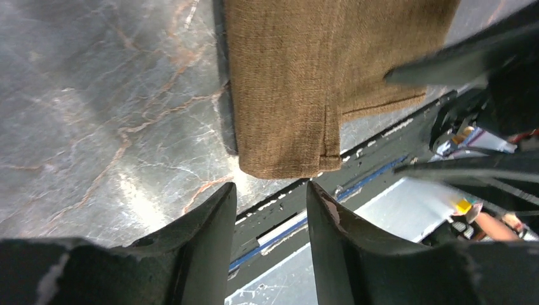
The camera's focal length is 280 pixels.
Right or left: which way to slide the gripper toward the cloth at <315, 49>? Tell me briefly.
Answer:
To reach the cloth at <315, 49>, the hand has to go right.
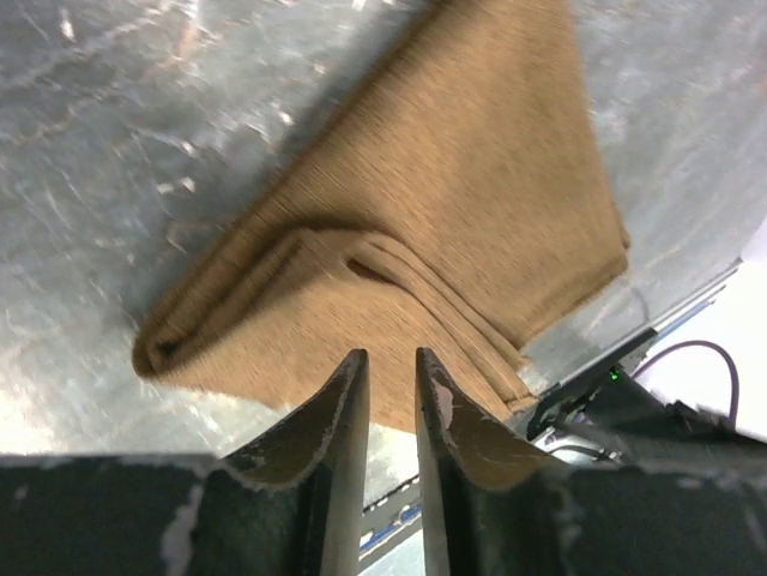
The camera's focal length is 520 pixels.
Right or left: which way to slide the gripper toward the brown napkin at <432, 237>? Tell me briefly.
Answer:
To reach the brown napkin at <432, 237>, the hand has to go right.
